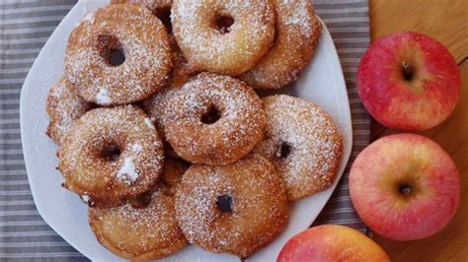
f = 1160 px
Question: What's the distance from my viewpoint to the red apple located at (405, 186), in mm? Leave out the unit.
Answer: 797

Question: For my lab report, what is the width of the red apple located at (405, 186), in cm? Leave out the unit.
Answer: 7.7

